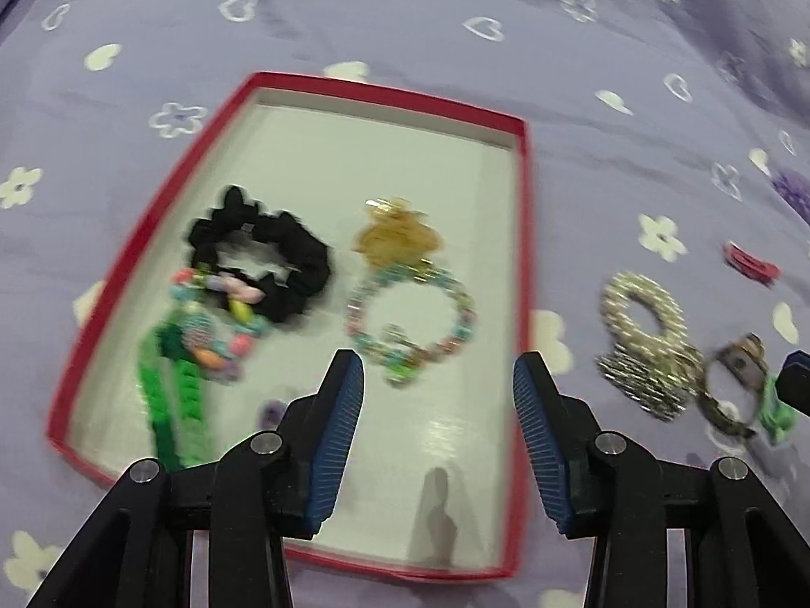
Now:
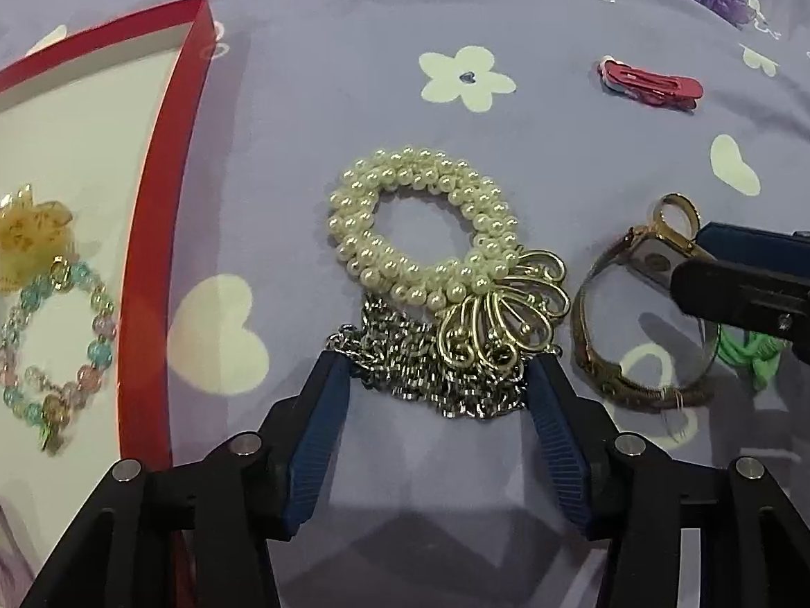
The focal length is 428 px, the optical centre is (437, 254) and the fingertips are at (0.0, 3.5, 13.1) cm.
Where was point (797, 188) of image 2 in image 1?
out of view
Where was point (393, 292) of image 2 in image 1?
[631, 344]
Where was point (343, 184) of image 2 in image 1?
[611, 284]
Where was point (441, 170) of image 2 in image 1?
[656, 292]
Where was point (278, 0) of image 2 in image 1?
[555, 139]
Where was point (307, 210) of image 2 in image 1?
[590, 291]
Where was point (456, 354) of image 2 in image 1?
[658, 382]
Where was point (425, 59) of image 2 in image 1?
[642, 219]
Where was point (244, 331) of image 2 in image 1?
[558, 341]
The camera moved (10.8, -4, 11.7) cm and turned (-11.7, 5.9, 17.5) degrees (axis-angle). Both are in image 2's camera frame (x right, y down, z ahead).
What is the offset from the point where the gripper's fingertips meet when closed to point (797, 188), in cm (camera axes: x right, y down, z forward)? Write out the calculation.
In image 1: out of view, so can't triangulate
Depth ≈ 18.5 cm
Right of the camera ≈ 21.4 cm
Down from the camera ≈ -3.9 cm
From the fingertips = (right, down, depth) − fingertips = (21.4, -3.9, 18.5) − (0.0, 3.5, 13.1) = (21.4, -7.4, 5.4) cm
Is that point where the fingertips would close? no
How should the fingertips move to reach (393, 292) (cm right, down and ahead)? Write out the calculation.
In image 1: (631, 344)
Lens distortion: too large to triangulate
Depth ≈ 12.9 cm
Right of the camera = (x − centre x) × depth / focal length = (393 − 437) × 12.9 / 428 = -1.3 cm
Down from the camera = (y − centre y) × depth / focal length = (292 − 254) × 12.9 / 428 = 1.1 cm
From the fingertips = (right, down, depth) − fingertips = (-1.3, 1.1, 12.9) − (0.0, 3.5, 13.1) = (-1.3, -2.4, -0.2) cm
Is that point where the fingertips would close? no
